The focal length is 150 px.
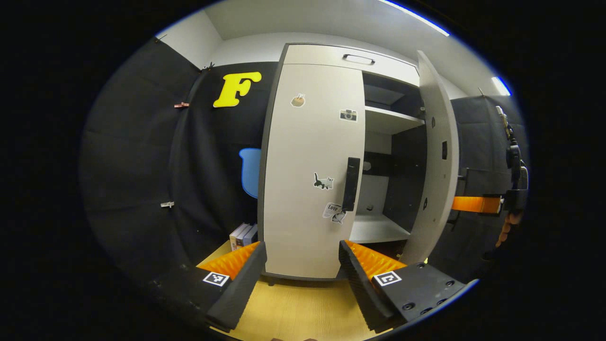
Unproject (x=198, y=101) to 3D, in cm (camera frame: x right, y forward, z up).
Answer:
(-66.0, 69.6, 51.8)

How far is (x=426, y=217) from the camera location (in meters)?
0.33

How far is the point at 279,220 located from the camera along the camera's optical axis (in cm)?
39.9

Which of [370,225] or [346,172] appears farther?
[370,225]

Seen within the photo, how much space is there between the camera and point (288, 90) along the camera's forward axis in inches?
14.62

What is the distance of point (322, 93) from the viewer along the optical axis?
36.7 cm

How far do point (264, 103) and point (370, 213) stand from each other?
89.5 cm

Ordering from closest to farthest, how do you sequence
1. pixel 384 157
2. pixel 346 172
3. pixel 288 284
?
pixel 346 172, pixel 288 284, pixel 384 157

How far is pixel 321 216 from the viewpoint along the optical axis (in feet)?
1.29

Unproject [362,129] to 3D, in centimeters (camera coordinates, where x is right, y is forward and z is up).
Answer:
(16.4, 37.0, 13.5)

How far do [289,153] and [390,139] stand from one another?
22.72 inches

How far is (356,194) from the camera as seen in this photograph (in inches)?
14.96

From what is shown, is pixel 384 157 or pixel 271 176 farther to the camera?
pixel 384 157

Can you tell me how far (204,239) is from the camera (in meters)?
0.81

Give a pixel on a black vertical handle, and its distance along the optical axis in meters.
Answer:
(351, 183), 0.346 meters

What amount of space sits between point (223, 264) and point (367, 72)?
0.59 metres

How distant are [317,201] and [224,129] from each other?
0.73 meters

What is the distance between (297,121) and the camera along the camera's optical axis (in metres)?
0.38
